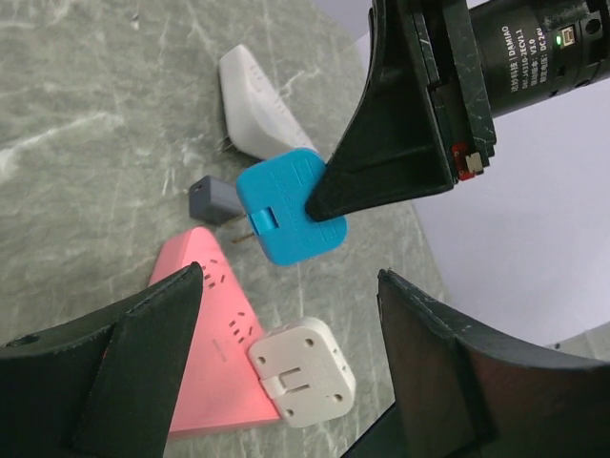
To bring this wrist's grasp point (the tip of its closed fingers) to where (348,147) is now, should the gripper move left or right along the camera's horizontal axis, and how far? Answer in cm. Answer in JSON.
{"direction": "right", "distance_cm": 3.0}

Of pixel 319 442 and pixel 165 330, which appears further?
pixel 319 442

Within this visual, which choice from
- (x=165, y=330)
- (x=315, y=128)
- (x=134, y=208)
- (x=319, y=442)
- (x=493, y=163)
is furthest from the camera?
(x=493, y=163)

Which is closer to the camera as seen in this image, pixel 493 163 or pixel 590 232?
pixel 590 232

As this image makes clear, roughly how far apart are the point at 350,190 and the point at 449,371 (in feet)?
0.478

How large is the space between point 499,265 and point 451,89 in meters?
0.645

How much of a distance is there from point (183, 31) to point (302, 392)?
1.172 ft

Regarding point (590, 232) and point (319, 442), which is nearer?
point (319, 442)

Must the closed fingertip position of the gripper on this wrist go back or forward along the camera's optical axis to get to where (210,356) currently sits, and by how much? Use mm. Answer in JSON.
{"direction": "forward", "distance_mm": 70}

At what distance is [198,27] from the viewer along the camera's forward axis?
0.401 metres

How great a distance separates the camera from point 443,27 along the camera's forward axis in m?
0.168

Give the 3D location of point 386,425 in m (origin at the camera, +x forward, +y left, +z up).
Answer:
(0.407, -0.091, -0.212)

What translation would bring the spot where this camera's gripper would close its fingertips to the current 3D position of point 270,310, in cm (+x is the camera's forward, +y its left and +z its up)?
(18.3, 2.4, -5.3)

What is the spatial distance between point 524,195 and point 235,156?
0.578 m

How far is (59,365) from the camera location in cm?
6.5

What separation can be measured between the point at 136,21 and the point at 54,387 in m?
0.356

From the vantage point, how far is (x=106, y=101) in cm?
27.4

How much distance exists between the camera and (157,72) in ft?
1.072

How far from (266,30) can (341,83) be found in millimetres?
215

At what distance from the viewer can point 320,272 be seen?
41.8 centimetres

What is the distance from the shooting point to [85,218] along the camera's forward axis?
231 mm

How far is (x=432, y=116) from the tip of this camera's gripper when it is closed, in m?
0.102

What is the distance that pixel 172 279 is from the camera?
0.413ft

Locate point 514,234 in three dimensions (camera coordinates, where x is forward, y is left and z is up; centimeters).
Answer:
(70.5, -40.0, -0.5)

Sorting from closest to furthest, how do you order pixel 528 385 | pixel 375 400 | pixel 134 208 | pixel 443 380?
pixel 528 385 → pixel 443 380 → pixel 134 208 → pixel 375 400

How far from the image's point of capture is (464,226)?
0.755 m

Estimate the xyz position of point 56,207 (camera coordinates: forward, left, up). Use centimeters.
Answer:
(22.0, 14.7, 1.4)
